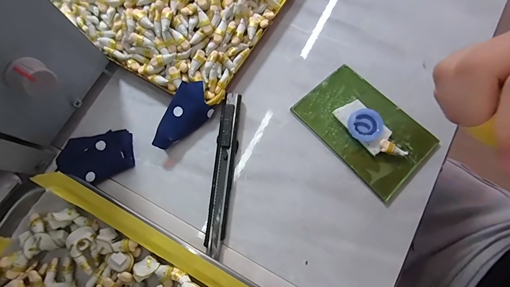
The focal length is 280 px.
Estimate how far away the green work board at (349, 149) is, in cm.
22.9
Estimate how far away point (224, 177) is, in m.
0.22
